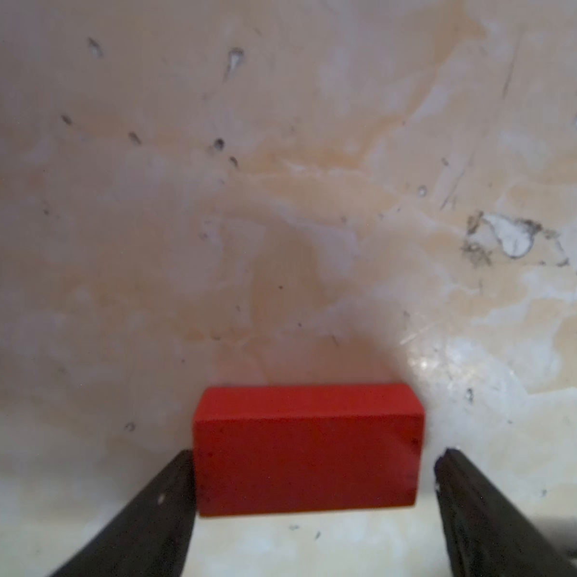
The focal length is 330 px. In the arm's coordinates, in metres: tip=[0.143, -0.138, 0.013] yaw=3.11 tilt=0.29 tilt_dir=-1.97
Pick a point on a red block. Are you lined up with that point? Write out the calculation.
Red block: at (307, 430)
Where the gripper would land: (317, 468)
Error right in the image ≈ -0.004 m
Error up in the image ≈ 0.018 m
Image right, in the arm's axes = (cos(yaw), sin(yaw)) = (cos(3.11), sin(3.11)) = (-1.000, 0.032)
Image up, in the arm's axes = (-sin(yaw), cos(yaw)) = (-0.032, -1.000)
Move = error right * image right + error up * image up = -0.004 * (-1.000, 0.032) + 0.018 * (-0.032, -1.000) = (0.003, -0.018) m
New position = tip + move = (0.143, -0.138) + (0.003, -0.018) = (0.146, -0.156) m
Distance to move = sqrt(0.003^2 + (-0.018)^2) = 0.018 m
Lined up (within 0.02 m)? 0.018 < 0.02, so yes
